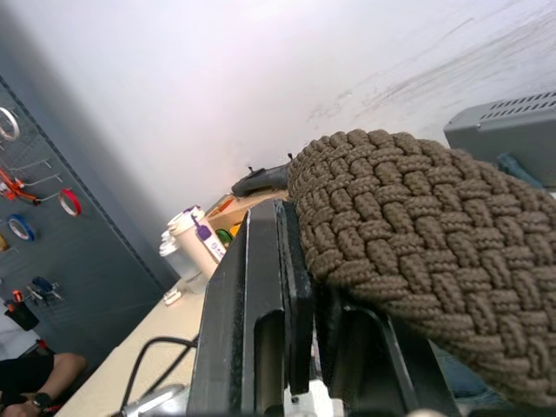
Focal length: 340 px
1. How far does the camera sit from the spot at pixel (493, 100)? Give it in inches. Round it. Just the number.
22
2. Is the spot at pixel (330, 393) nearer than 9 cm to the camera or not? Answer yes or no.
Yes.
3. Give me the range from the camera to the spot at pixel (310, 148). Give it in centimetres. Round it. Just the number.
8
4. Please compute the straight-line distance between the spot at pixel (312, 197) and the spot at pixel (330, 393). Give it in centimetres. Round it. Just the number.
4
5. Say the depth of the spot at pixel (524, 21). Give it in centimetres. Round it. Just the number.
51
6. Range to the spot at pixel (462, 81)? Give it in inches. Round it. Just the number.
23
